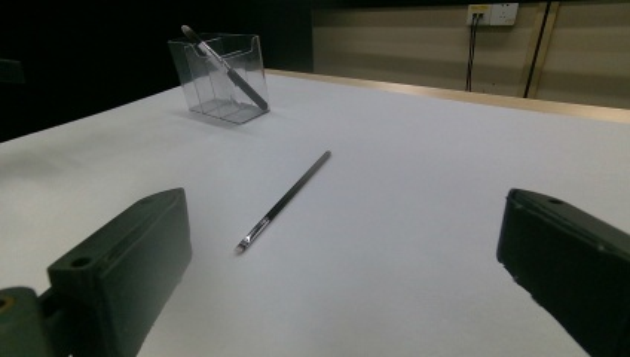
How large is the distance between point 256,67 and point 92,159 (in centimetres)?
22.7

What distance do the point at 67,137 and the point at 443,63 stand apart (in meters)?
1.416

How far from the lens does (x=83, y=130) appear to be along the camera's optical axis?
472 mm

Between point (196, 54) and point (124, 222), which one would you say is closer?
point (124, 222)

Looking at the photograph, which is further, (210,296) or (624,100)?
(624,100)

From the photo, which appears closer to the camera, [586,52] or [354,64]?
[586,52]

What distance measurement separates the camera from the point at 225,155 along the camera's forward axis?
357 mm

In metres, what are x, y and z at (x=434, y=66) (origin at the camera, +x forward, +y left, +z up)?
(1.456, -0.545, 0.504)

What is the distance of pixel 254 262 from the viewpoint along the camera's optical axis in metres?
0.219

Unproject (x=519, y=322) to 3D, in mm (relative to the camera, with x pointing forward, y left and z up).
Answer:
(164, -105, -74)

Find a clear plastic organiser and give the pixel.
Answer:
(217, 76)

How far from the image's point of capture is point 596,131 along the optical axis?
0.318m

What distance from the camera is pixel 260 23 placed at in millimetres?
1161

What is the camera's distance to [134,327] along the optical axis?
0.062m

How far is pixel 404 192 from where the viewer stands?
0.267 metres

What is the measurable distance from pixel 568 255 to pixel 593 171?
26.8 cm

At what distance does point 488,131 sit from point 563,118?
0.296 feet

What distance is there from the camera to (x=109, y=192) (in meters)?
0.315

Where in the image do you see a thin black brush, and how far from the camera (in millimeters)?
(287, 198), 274 millimeters
